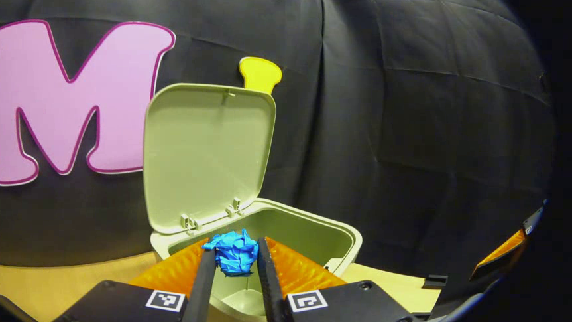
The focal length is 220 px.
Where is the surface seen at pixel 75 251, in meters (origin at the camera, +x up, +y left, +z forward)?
(-0.230, 0.401, 0.230)

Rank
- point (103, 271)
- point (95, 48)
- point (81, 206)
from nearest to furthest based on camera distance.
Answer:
point (95, 48), point (81, 206), point (103, 271)

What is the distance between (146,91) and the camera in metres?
0.279

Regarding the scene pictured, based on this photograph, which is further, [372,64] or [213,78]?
[372,64]

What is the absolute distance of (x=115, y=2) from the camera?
6.41 inches

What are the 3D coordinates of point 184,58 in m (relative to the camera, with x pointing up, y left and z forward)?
(0.221, 0.180, 0.320)

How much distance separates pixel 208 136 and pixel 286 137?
43.1 centimetres

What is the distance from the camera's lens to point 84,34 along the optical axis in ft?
0.488

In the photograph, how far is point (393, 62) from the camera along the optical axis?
638 millimetres

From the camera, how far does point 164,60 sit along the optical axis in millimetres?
290

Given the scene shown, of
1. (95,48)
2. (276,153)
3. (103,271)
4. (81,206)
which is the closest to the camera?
(95,48)

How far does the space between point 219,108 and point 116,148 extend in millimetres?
205

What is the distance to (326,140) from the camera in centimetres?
78.4

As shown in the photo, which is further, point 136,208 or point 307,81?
point 307,81

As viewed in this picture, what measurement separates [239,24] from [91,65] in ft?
1.155

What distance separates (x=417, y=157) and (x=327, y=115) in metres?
0.375

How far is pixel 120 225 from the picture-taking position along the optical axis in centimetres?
31.2

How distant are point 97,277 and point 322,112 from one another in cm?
91.7

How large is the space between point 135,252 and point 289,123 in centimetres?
59.5

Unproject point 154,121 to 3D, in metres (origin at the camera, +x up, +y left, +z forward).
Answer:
(0.042, 0.121, 0.166)

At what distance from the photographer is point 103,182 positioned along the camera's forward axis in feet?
0.855

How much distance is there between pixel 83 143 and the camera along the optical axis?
0.696 feet
